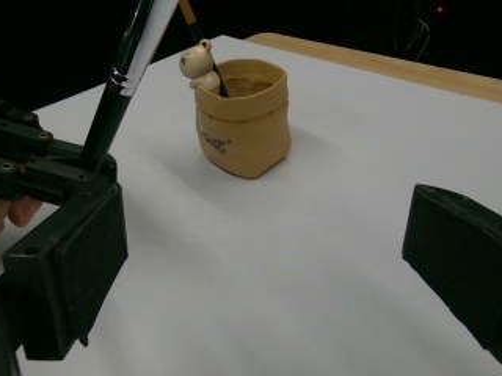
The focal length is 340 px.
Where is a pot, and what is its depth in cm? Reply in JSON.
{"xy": [243, 130], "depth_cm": 26.2}
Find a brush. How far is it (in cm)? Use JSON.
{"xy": [130, 71], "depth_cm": 13.7}
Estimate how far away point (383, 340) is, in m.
0.178
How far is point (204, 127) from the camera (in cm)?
28.4
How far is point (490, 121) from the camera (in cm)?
30.9
